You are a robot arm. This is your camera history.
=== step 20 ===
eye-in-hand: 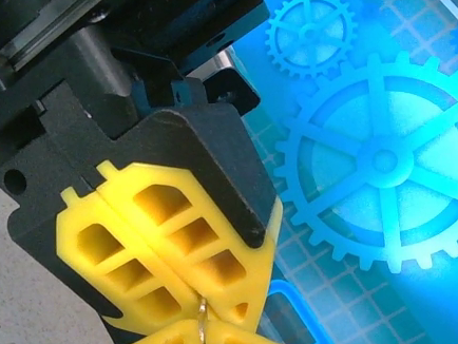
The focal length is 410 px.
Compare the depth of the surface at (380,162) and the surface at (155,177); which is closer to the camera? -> The surface at (155,177) is nearer.
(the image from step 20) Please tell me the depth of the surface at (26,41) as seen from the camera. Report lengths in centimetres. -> About 8.3 centimetres from the camera.
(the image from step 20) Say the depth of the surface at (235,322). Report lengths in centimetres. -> Approximately 10.6 centimetres.
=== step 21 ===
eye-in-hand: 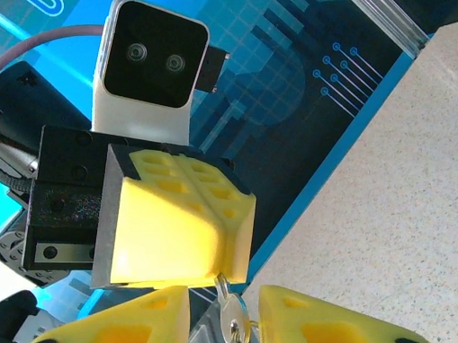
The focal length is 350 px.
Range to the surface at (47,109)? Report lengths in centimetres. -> Somewhere near 21.0 centimetres.
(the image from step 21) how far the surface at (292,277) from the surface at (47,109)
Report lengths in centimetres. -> They're about 52.9 centimetres apart.
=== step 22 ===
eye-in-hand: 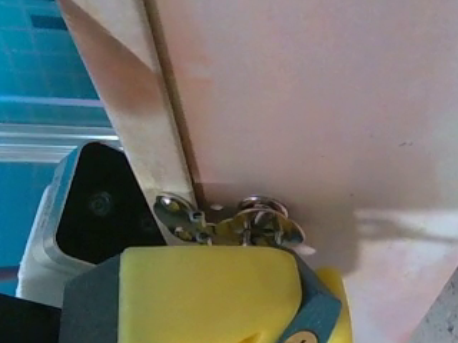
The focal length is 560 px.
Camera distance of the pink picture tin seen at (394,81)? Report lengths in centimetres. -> That's 9.1 centimetres.
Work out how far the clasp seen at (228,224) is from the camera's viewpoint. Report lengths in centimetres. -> Close to 12.8 centimetres.
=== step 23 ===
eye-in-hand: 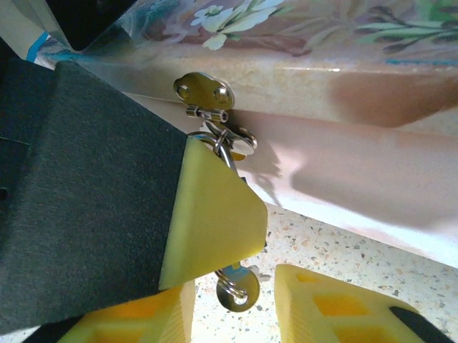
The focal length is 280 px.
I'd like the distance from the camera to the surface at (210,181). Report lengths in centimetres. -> 6.7 centimetres.
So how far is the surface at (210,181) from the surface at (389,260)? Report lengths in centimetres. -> About 13.7 centimetres, straight-line.
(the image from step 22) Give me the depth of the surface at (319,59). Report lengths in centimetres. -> I'd estimate 9.0 centimetres.
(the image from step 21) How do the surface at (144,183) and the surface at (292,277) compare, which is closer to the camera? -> The surface at (144,183) is closer.
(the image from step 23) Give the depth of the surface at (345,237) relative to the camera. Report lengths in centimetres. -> It's roughly 17.0 centimetres from the lens.
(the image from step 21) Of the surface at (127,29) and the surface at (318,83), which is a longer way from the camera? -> The surface at (318,83) is further away.
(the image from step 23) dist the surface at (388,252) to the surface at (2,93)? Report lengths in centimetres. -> That's roughly 18.0 centimetres.
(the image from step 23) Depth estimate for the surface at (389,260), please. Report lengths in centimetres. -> Around 15.5 centimetres.
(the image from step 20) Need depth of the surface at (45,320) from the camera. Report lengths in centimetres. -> Depth: 54.7 centimetres.
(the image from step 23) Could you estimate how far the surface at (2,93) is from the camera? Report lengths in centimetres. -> 6.0 centimetres.
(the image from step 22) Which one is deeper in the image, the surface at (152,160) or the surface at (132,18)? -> The surface at (152,160) is the more distant one.
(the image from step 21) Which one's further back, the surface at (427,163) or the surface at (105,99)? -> The surface at (427,163) lies farther out.
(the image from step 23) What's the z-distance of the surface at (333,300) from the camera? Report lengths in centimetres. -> Close to 7.2 centimetres.
